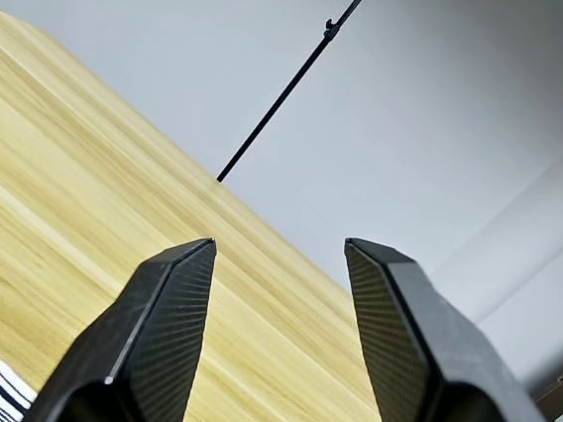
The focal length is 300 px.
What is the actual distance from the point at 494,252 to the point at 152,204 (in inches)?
74.40

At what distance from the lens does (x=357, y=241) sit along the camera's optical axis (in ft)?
0.31

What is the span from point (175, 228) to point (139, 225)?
62 mm

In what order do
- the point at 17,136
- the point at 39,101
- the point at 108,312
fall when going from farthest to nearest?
1. the point at 39,101
2. the point at 17,136
3. the point at 108,312

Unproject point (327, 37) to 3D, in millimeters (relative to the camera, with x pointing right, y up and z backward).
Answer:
(115, 433, -776)

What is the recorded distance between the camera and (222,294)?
1.309ft

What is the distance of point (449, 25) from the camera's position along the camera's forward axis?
4.975 feet

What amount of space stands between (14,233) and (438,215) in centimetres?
180.3

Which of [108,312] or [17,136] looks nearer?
[108,312]

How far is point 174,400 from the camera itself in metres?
0.07

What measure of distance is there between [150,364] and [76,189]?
38.8 cm

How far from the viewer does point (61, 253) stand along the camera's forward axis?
28.1 cm

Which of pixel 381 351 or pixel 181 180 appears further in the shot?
pixel 181 180

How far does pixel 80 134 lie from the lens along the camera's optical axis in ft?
1.62

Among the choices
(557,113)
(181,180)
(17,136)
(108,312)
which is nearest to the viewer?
(108,312)

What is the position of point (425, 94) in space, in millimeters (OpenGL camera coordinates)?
(742, 597, -1576)

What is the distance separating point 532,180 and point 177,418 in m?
2.08

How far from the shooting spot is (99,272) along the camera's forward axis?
11.50 inches

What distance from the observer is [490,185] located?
1.64 metres

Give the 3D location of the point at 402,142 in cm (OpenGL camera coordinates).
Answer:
(65.0, 36.7, -162.4)

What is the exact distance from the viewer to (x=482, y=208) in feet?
5.45

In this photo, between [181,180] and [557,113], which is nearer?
[181,180]

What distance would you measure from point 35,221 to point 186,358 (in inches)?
11.76
